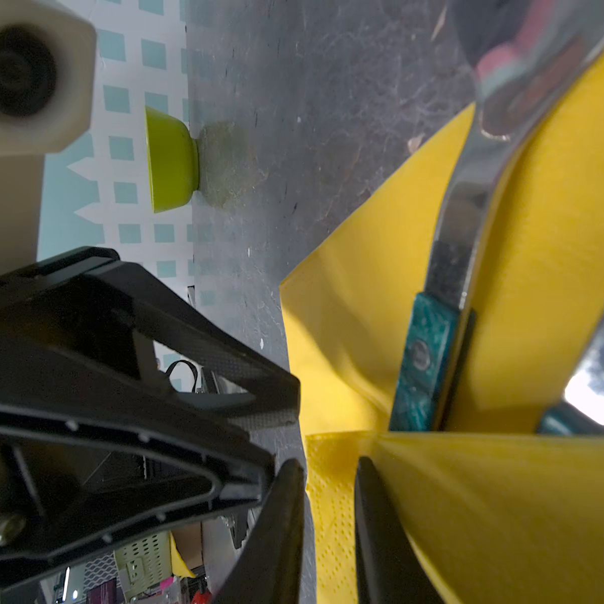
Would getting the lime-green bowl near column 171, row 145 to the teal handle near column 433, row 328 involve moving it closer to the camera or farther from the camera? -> closer
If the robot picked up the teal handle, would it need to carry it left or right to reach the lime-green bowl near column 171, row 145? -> left
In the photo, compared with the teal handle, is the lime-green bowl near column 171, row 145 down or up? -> up
